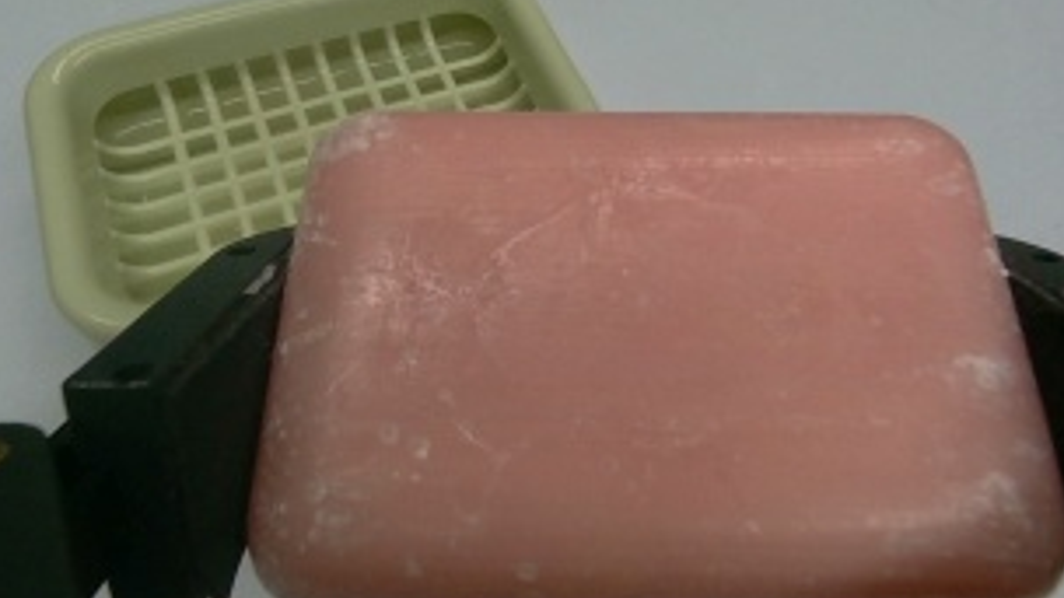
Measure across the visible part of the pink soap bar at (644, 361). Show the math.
True span ≈ 7.1 cm
Opposite edges: (279, 359), (1028, 365)
Apparent span = √((1028 - 279)² + (365 - 359)²) = 749 px
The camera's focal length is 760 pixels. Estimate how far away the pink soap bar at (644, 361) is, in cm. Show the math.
Distance from the camera = focal length · true span / apparent span = 760 · 7.1 / 749 = 7.2 cm
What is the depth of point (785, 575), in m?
0.06
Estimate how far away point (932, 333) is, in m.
0.07
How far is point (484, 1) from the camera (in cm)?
20.4
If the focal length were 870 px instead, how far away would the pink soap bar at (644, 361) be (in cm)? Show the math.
Distance from the camera = focal length · true span / apparent span = 870 · 7.1 / 749 = 8.2 cm
